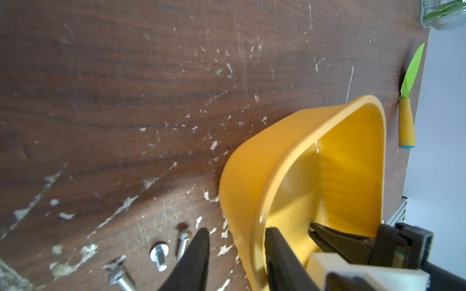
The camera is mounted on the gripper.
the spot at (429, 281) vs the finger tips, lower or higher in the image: lower
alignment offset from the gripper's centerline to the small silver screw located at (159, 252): left by 5 cm, down by 3 cm
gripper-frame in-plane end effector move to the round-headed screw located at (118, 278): left by 7 cm, down by 3 cm
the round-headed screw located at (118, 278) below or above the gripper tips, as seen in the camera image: below
